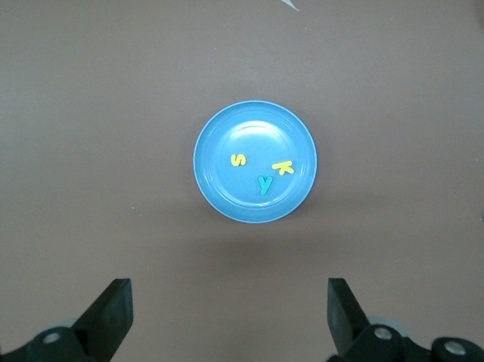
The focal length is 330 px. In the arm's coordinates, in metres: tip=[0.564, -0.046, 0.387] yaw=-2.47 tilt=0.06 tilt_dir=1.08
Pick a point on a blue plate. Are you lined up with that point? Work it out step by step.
Blue plate: at (255, 160)
Going straight down, the gripper lands at: (258, 171)
Error right in the image ≈ -0.004 m
Error up in the image ≈ 0.019 m
Image right, in the arm's axes = (cos(yaw), sin(yaw)) = (cos(-2.47), sin(-2.47)) = (-0.783, -0.622)
Image up, in the arm's axes = (-sin(yaw), cos(yaw)) = (0.622, -0.783)
Move = error right × image right + error up × image up = -0.004 × (-0.783, -0.622) + 0.019 × (0.622, -0.783) = (0.015, -0.012) m
Goal = tip + move = (0.564, -0.046) + (0.015, -0.012) = (0.579, -0.058) m
Length of the move = √(0.015² + (-0.012)²) = 0.019 m
Lined up (within 0.02 m)? 0.019 < 0.02, so yes
